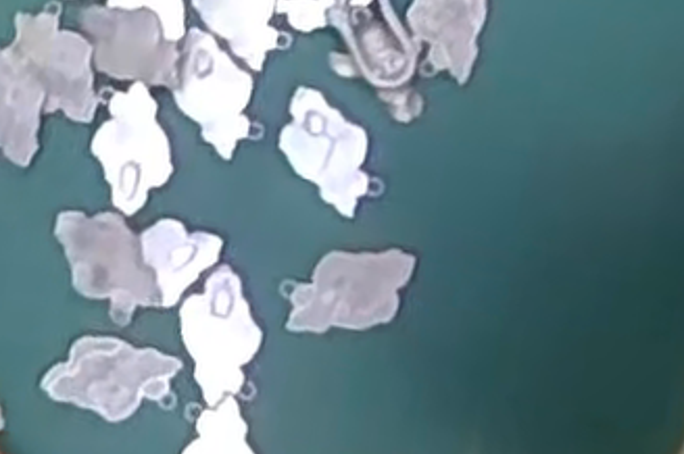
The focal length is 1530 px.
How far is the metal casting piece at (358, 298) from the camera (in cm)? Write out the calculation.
Opposite edges: (285, 294), (405, 291)
Real span ≈ 3.5 cm
Span in the image = sqrt((405 - 285)^2 + (294 - 291)^2) = 120 px
Depth = focal length * real span / span in the image = 1530 * 3.5 / 120 = 44.6 cm
